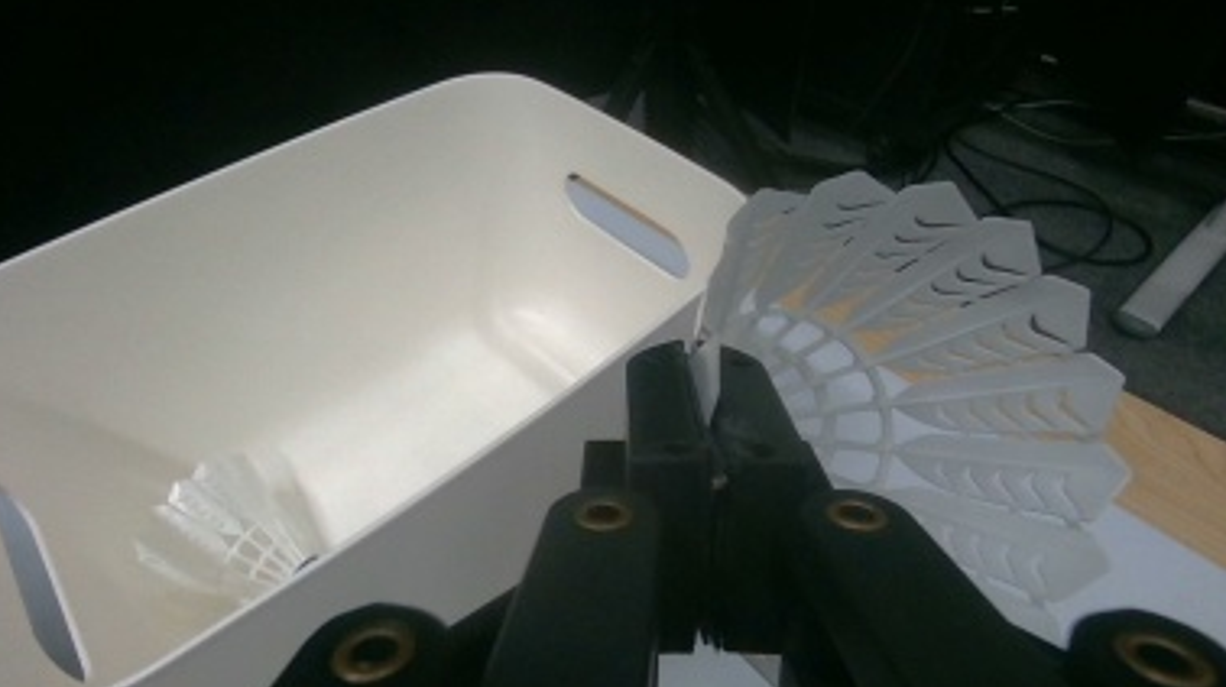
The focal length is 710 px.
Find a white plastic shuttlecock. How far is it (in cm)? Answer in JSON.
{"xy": [225, 542], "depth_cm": 28.9}
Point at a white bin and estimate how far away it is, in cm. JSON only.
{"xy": [364, 309], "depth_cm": 36.2}
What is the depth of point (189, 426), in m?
0.327
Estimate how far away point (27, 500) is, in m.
0.247
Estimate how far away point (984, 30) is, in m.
1.528
